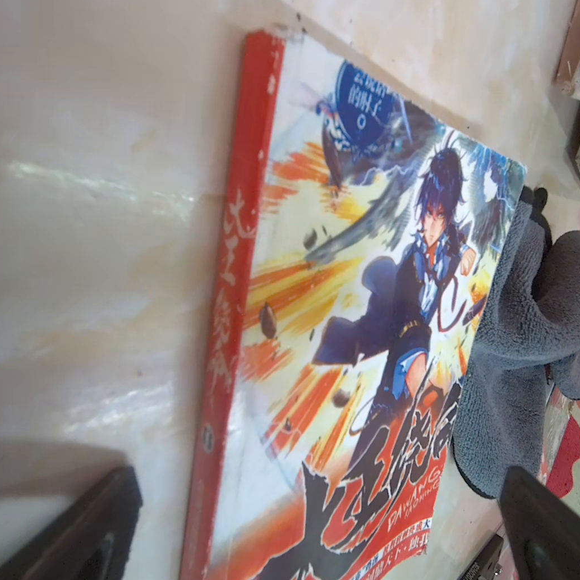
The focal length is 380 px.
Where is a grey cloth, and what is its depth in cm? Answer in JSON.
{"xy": [556, 295], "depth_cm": 23.9}
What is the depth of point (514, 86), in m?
0.21
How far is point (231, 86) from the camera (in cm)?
9.3
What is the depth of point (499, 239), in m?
0.18
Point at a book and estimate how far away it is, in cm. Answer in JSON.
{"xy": [368, 211], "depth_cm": 11.5}
